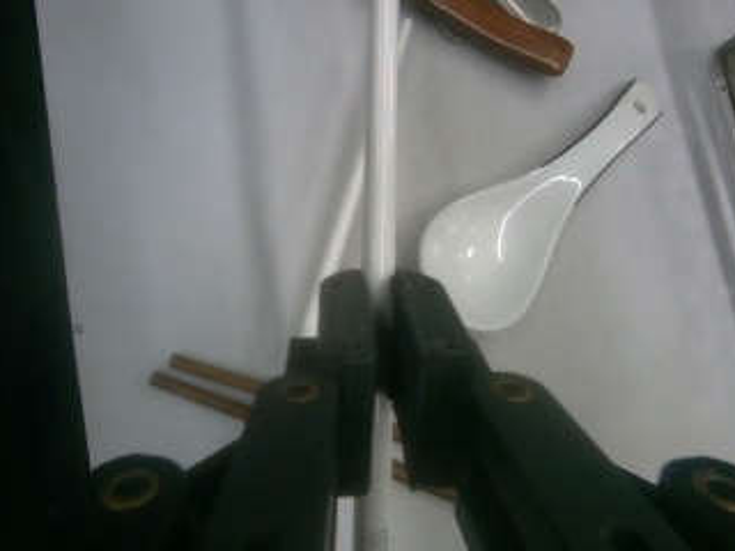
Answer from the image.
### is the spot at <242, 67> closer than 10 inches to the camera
Yep

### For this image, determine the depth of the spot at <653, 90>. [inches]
Close to 8.1 inches.

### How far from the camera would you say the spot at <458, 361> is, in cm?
Close to 6.9 centimetres.

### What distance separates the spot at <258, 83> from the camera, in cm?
17.3 centimetres, roughly.

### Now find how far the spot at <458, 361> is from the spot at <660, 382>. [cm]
Estimated: 15.8 centimetres.

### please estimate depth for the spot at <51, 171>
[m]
The camera is 0.156 metres from the spot at <51, 171>.

